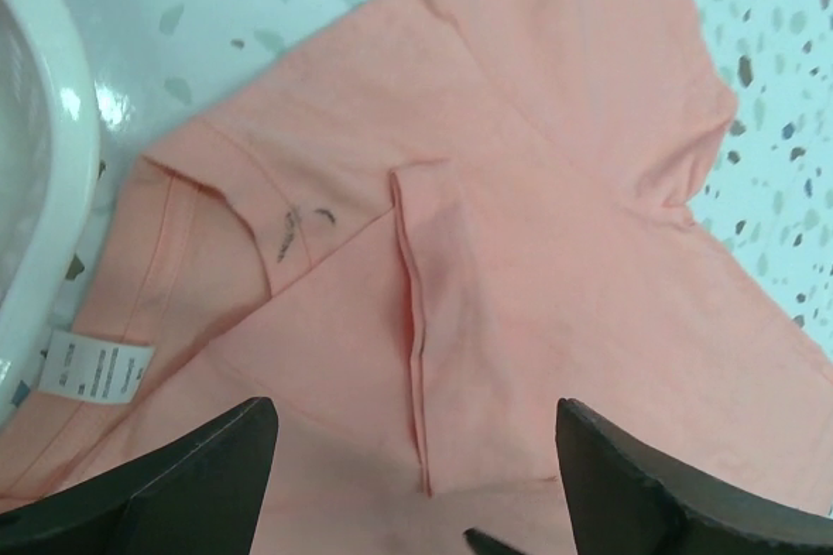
As seen in the frame, on which horizontal side of the fingertips is the small white label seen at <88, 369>?
Left.
Would a person carrying the cloth seen at <427, 235> over to the small white label have to move it toward the right or the left side of the photo?
Left.
To get to the small white label, does the cloth seen at <427, 235> need to travel up or down in the frame?
Down.
Would the fingertips overshoot the small white label if the gripper advanced 4 inches?
Yes.
